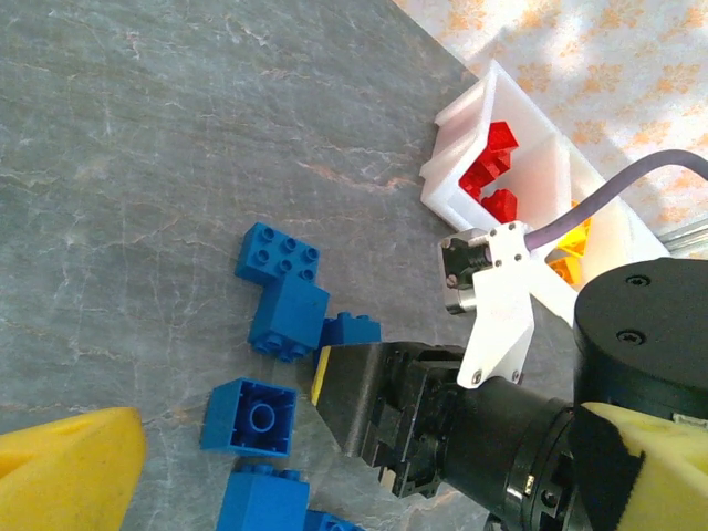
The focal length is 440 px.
fingers-to-blue brick @ (263, 498) vertical offset, gripper frame:
down 11.7 centimeters
end effector to the blue block @ (249, 419) axial:
8.4 centimeters
the blue brick @ (263, 498) side relative to gripper (left/right):
left
camera range to the blue brick @ (263, 498):
20.6 centimeters
the blue block @ (249, 419) side-to-side offset from the fingertips:
left 5.0 centimeters
